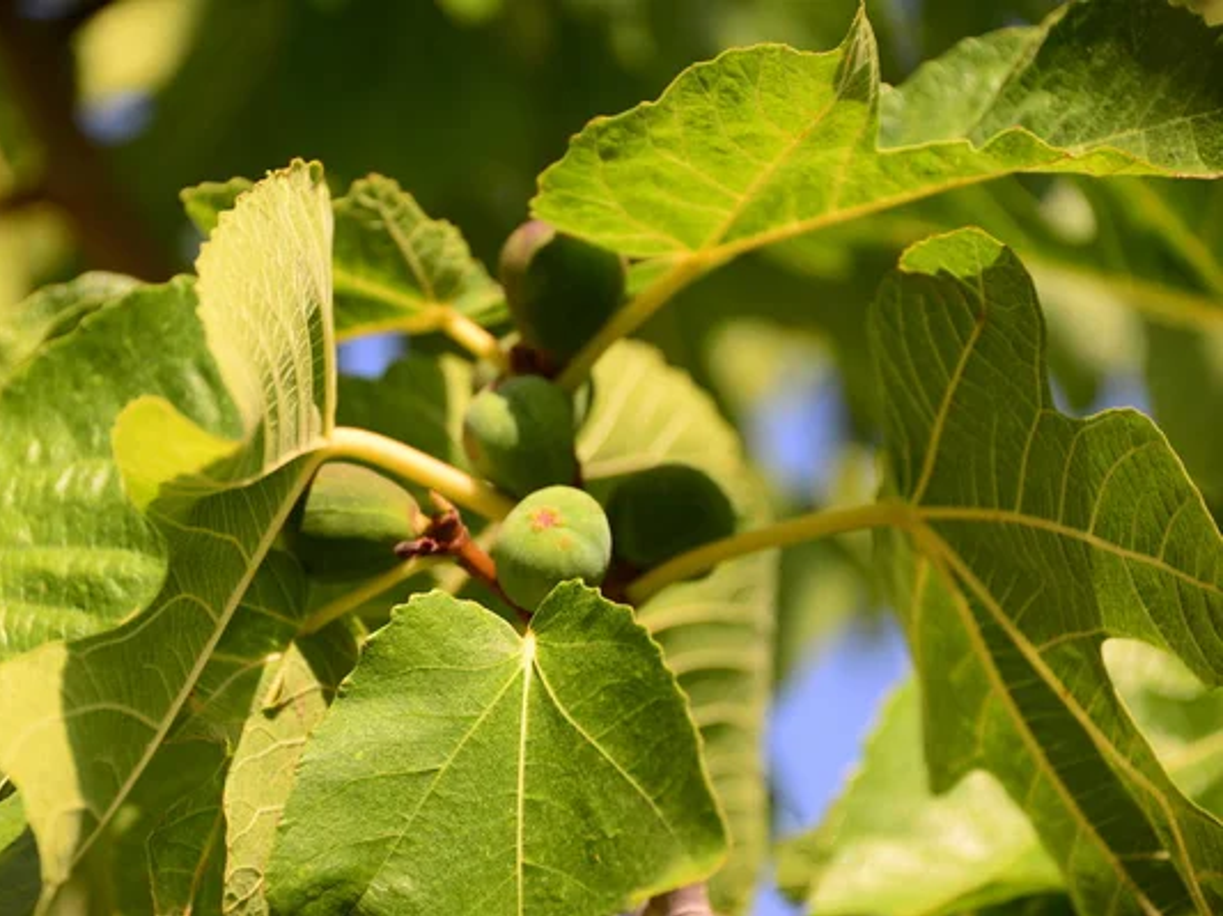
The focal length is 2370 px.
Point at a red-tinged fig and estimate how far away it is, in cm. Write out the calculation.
Position in the image: (551, 545)
Edge pixels: (501, 586), (600, 506)
Span in pixels = sqrt((600 - 501)^2 + (586 - 506)^2) = 127 px
True span ≈ 2.6 cm
Depth = focal length * true span / span in pixels = 2370 * 2.6 / 127 = 48.5 cm
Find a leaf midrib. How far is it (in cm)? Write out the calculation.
Position in the image: (205, 653)
Edge pixels: (63, 878), (320, 451)
Span in pixels = sqrt((320 - 63)^2 + (878 - 451)^2) = 498 px
True span ≈ 9.8 cm
Depth = focal length * true span / span in pixels = 2370 * 9.8 / 498 = 46.6 cm
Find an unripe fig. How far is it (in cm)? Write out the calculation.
Position in the image: (558, 288)
Edge pixels: (522, 226), (590, 336)
Span in pixels = sqrt((590 - 522)^2 + (336 - 226)^2) = 129 px
True span ≈ 3.0 cm
Depth = focal length * true span / span in pixels = 2370 * 3.0 / 129 = 55.1 cm
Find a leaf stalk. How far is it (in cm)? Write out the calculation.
Position in the image: (769, 540)
Edge pixels: (627, 588), (907, 506)
Span in pixels = sqrt((907 - 627)^2 + (588 - 506)^2) = 292 px
True span ≈ 6.6 cm
Depth = focal length * true span / span in pixels = 2370 * 6.6 / 292 = 53.6 cm
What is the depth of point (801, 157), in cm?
51.9
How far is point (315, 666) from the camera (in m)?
0.510
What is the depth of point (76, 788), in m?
0.436
